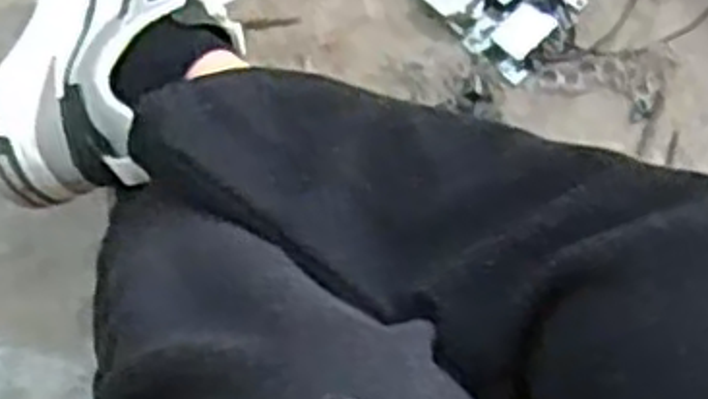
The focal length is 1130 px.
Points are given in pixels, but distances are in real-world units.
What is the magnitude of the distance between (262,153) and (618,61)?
381mm

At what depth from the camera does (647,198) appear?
16.48 inches

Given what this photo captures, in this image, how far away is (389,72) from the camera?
0.885 meters

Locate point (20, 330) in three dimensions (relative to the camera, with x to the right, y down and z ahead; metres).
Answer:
(-0.240, 0.096, 0.850)

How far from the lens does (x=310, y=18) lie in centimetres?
92.0

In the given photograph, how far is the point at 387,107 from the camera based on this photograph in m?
0.580

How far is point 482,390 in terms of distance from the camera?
16.58 inches

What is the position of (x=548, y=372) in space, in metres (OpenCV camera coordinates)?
(0.071, 0.064, 0.409)

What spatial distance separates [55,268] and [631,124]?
0.445m

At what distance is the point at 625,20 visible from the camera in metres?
0.876

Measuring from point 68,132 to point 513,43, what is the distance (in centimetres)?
34.8

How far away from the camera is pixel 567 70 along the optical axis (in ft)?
2.840

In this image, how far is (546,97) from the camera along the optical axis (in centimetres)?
86.7

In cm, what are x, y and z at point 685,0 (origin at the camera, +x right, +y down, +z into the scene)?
(26.6, -16.0, 89.6)

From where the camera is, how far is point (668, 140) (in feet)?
2.789
